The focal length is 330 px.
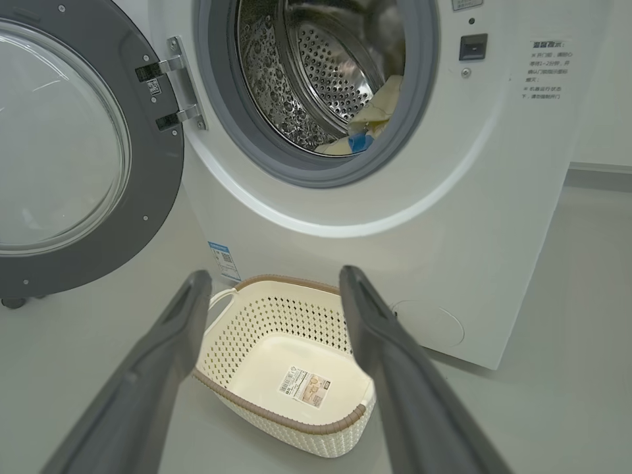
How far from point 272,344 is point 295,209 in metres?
0.273

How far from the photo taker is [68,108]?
1.228 feet

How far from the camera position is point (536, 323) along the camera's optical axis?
602mm

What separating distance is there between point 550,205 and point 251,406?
1.296 feet

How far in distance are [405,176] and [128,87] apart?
1.284 ft

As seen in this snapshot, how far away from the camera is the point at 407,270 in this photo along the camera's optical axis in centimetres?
47.4

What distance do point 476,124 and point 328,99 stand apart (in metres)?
0.440

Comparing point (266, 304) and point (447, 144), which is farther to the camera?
point (266, 304)

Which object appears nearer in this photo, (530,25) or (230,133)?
(530,25)

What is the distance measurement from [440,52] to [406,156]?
114mm

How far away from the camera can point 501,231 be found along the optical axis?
375 millimetres

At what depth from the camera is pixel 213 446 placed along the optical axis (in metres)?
0.488

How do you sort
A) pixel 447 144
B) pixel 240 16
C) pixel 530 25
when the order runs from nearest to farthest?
pixel 530 25 < pixel 447 144 < pixel 240 16

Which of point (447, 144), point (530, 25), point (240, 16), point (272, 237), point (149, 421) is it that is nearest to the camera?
point (149, 421)

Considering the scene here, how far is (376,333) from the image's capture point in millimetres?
79

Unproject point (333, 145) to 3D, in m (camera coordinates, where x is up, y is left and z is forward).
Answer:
(0.170, -0.031, 0.607)

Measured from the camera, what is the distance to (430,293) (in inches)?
18.82

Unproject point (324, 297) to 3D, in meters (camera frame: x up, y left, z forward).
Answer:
(-0.104, -0.013, 0.551)

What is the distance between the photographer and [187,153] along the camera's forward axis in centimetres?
55.0

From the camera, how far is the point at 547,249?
2.421 feet

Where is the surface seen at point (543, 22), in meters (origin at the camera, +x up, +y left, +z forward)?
(0.164, -0.174, 0.258)

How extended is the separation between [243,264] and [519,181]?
0.509 metres
